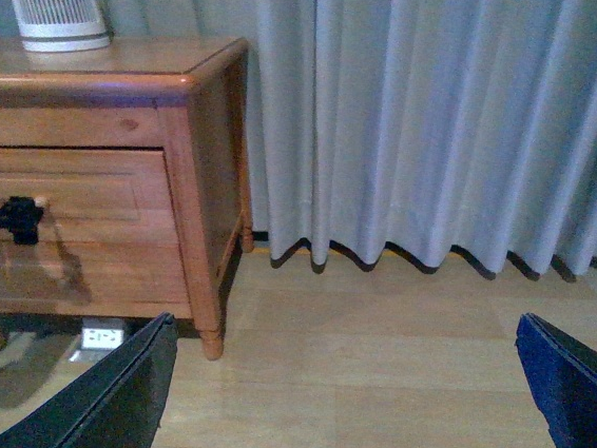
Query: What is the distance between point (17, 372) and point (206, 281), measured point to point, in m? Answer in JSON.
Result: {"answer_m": 0.441}
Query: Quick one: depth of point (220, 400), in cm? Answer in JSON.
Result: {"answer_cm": 70.2}
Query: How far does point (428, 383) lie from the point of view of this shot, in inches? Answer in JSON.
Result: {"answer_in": 28.6}
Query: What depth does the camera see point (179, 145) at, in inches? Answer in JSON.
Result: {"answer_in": 20.6}
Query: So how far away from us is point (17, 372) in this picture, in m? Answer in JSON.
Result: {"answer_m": 0.762}
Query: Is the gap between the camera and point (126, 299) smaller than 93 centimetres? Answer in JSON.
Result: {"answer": true}
